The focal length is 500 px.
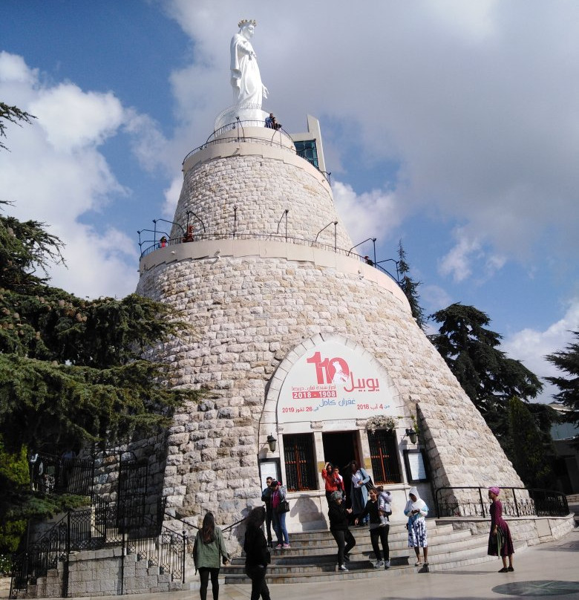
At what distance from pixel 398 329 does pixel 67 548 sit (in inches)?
397

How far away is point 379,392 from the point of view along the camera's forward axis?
495 inches

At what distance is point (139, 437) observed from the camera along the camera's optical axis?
12617mm

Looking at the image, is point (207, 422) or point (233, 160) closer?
point (207, 422)

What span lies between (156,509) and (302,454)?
3.40 meters

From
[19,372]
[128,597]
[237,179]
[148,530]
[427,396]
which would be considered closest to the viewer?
[19,372]

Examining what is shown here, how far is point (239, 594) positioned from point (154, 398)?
331cm

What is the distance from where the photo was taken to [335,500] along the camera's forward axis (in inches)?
324

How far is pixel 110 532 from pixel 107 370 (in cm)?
480

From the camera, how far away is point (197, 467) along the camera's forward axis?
36.3 feet

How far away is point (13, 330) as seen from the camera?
314 inches

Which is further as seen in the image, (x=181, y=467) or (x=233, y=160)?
(x=233, y=160)

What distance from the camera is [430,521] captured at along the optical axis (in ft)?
34.6

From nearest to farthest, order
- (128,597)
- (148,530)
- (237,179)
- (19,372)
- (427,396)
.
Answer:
(19,372)
(128,597)
(148,530)
(427,396)
(237,179)

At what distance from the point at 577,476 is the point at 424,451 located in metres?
20.5

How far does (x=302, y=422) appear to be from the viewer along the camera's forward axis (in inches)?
463

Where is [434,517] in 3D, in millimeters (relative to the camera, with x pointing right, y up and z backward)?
(3311, -4971, -11516)

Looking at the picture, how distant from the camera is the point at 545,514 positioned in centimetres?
1388

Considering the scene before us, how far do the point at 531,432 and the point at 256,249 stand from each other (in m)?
12.3

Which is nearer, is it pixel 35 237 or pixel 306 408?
pixel 35 237

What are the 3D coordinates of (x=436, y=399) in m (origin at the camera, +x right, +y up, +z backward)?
(3.96, -2.66, -13.56)

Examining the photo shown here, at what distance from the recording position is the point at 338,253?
16.8 m

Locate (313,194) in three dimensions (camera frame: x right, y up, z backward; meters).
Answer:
(0.95, 4.17, -19.89)
